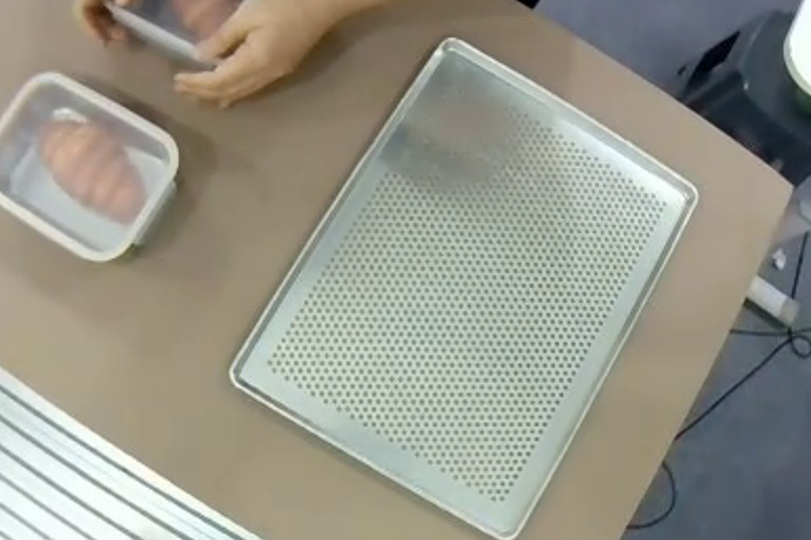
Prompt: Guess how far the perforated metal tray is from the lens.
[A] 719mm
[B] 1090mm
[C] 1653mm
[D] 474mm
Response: [A]

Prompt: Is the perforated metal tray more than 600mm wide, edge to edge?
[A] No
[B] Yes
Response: [A]

